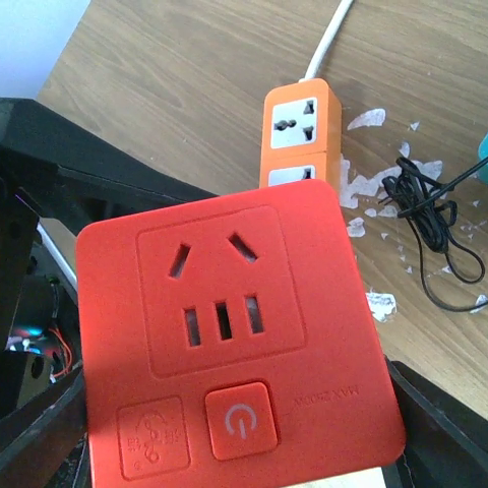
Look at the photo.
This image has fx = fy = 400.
Width-wise, the white plug at 294,117 comes in at 1.3 inches.
From the viewpoint of this photo, the white plug at 294,117 is 10.9 inches away.
